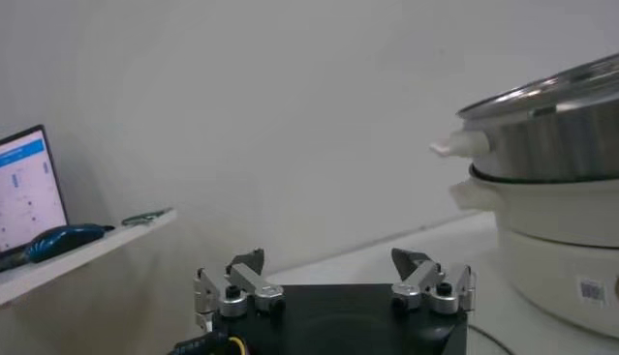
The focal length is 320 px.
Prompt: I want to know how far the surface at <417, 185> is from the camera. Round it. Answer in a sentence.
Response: The camera is 66 cm from the surface at <417, 185>.

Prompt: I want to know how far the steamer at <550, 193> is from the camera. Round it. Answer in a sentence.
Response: The camera is 26 cm from the steamer at <550, 193>.

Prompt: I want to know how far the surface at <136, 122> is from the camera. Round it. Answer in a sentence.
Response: The camera is 71 cm from the surface at <136, 122>.

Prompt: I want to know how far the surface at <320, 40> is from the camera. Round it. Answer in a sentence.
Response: The camera is 64 cm from the surface at <320, 40>.

